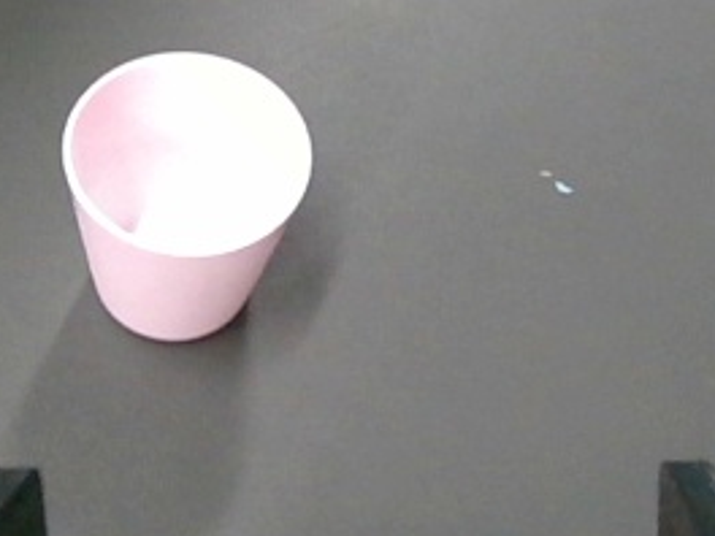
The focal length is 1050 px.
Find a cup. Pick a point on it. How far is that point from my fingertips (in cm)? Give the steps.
Where the fingertips would meet: pixel (357, 535), depth ≈ 16.4 cm
Cup: pixel (185, 193), depth ≈ 38.4 cm
Forward = object depth − fingertip depth = 38.4 − 16.4 = 22.0 cm
Right of the fingertips ≈ -7.7 cm
Down from the fingertips ≈ -4.2 cm
Straight-line distance = √(forward² + right² + down²) = √(22.0² + (-7.7)² + (-4.2)²) = 23.7 cm
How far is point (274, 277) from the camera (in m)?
0.398
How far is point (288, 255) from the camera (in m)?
0.405
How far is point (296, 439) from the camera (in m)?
0.362
